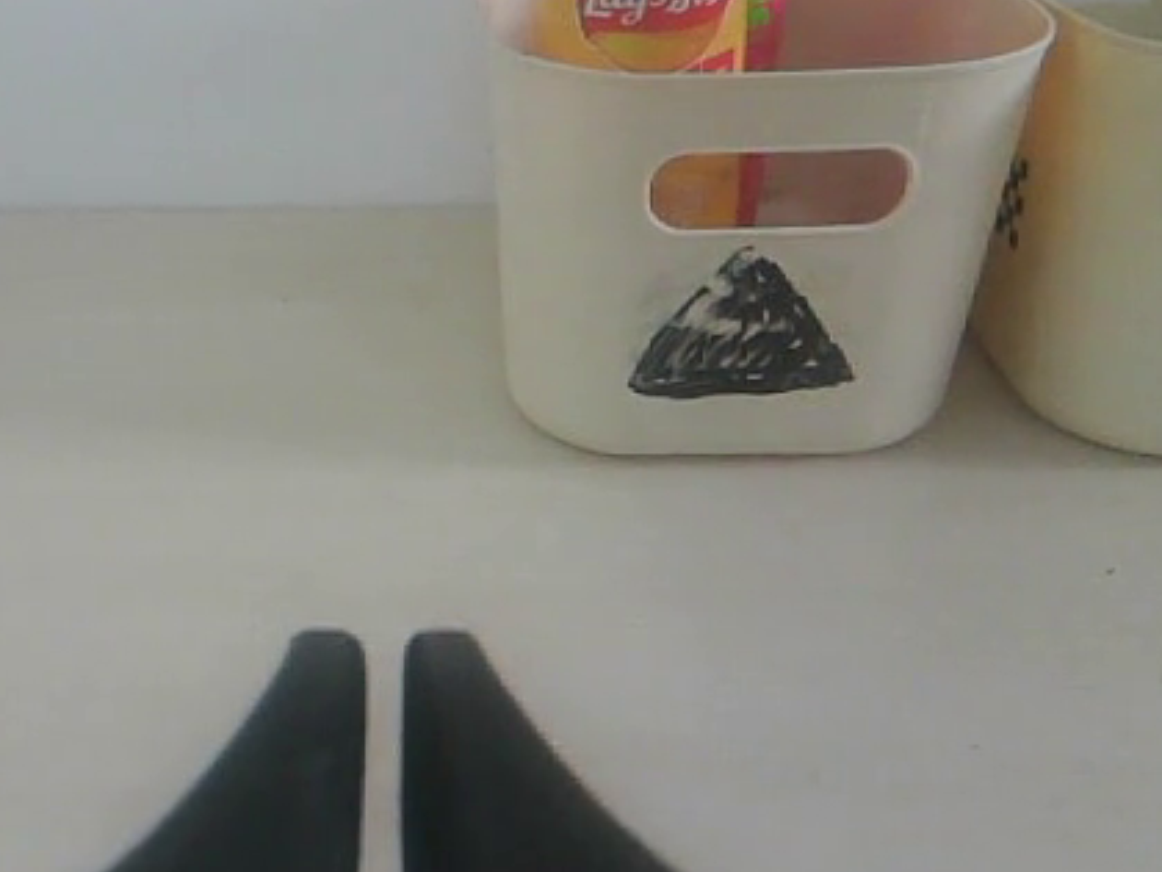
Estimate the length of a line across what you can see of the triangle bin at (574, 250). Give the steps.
True size ≈ 16.1 cm
Opposite edges: (496, 193), (1010, 162)
Apparent size = sqrt((1010 - 496)^2 + (193 - 162)^2) = 515 px
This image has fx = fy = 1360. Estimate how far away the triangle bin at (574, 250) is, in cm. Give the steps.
Distance from the camera = focal length * true size / apparent size = 1360 * 16.1 / 515 = 42.5 cm
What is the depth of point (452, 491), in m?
0.47
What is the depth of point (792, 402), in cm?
46.7
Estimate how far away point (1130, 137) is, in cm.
42.1
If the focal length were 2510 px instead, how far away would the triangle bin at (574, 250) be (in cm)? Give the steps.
Distance from the camera = focal length * true size / apparent size = 2510 * 16.1 / 515 = 78.5 cm
